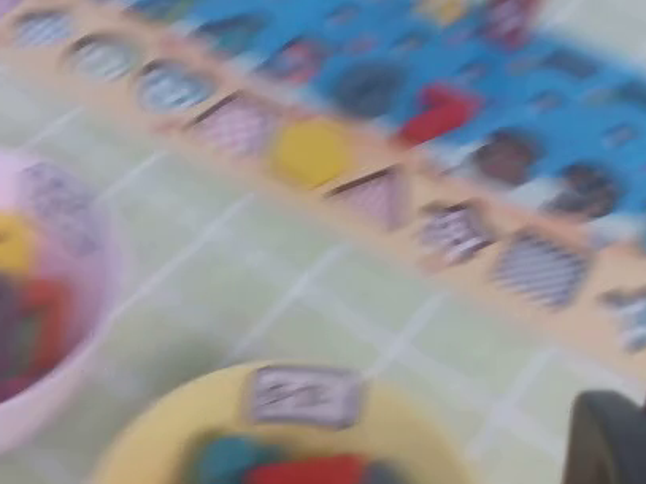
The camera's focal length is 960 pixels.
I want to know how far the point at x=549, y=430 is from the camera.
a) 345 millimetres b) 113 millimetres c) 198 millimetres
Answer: a
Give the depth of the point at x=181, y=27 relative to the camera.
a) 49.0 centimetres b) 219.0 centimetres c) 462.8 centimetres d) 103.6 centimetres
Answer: a
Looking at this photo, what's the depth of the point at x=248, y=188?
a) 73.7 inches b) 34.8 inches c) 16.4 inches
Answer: c
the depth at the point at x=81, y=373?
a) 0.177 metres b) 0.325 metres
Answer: b
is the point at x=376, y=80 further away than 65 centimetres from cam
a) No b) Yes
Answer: a
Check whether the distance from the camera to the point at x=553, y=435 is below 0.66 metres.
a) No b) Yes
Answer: b
